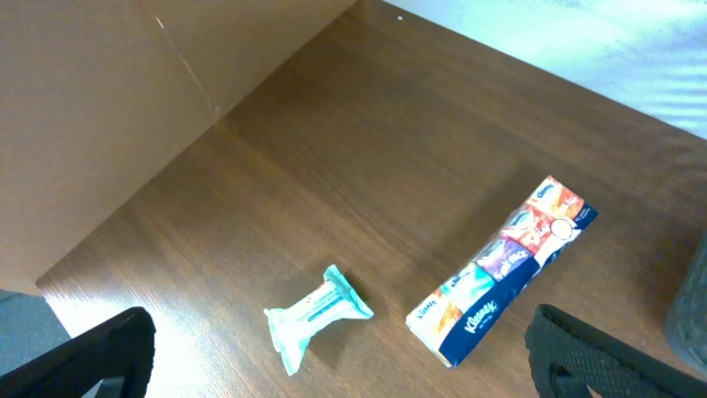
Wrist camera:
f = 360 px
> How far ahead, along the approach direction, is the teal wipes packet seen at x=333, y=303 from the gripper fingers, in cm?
Roughly 26.6 cm
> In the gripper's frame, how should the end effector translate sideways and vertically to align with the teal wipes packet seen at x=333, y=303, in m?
0.026 m left / 0.234 m down
